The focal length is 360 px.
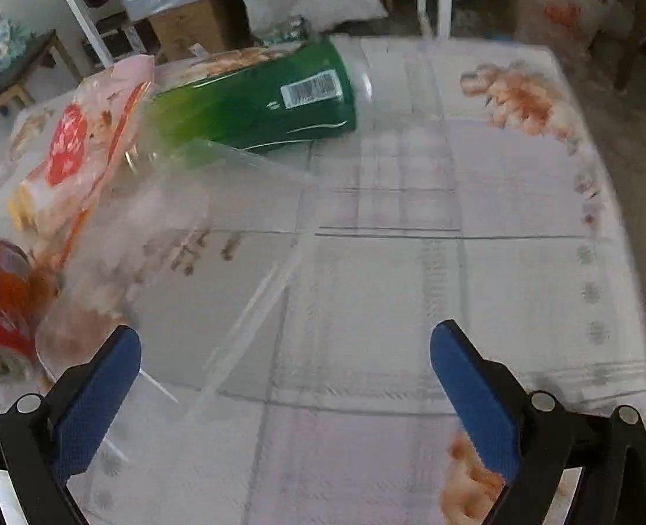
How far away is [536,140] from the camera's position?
0.721ft

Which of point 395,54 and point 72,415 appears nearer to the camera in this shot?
point 72,415

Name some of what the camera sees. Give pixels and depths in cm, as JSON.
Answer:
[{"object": "shiny green bottle", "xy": [264, 101], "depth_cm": 18.8}]

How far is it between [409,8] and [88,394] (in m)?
1.630

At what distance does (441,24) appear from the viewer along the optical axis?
736 millimetres

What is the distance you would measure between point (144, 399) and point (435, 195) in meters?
0.211

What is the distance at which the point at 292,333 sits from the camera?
7.29 inches

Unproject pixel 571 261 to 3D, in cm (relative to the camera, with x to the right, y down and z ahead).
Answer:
(14.9, 0.4, 17.7)

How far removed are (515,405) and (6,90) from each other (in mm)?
1260

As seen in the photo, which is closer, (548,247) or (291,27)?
(548,247)

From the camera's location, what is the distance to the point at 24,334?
0.569ft

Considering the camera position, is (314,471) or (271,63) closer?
(314,471)

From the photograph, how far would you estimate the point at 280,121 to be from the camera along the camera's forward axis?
19.9 cm

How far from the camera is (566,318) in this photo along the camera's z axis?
16.5 centimetres

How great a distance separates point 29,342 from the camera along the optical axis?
6.99 inches

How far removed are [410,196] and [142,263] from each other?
177 millimetres

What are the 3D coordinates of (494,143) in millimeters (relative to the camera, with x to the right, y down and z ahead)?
(124, -80, 223)

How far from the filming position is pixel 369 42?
301 millimetres
